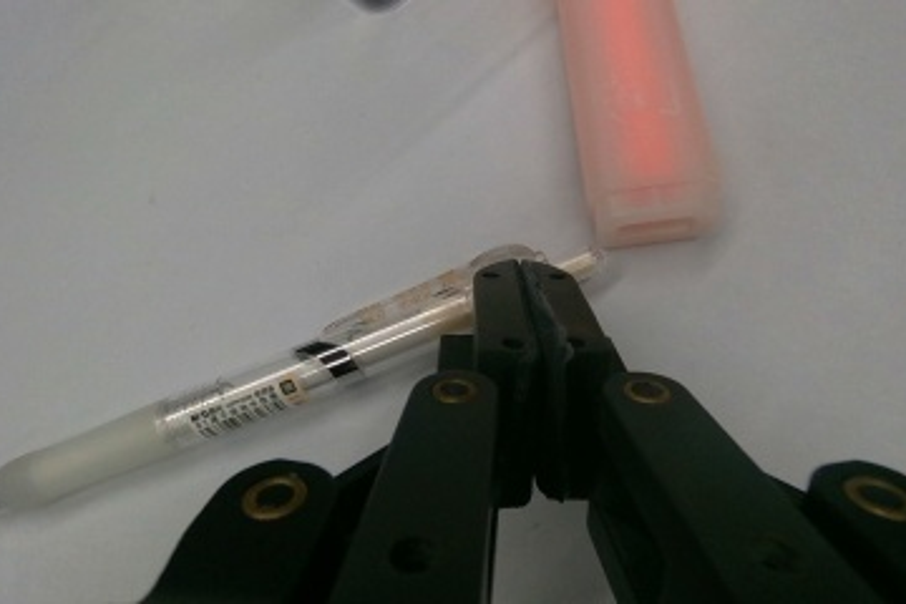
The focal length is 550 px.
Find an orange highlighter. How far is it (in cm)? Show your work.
Position in the image: (637, 119)
Opposite edges: (575, 127), (699, 106)
Span in the image = sqrt((699 - 575)^2 + (127 - 106)^2) = 126 px
Physical span: about 2.6 cm
Distance from the camera = focal length * physical span / span in the image = 550 * 2.6 / 126 = 11.3 cm
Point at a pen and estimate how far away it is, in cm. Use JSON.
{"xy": [275, 383], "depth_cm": 11.5}
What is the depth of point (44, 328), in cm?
13.9
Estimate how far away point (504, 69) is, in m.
0.144
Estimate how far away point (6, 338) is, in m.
0.140
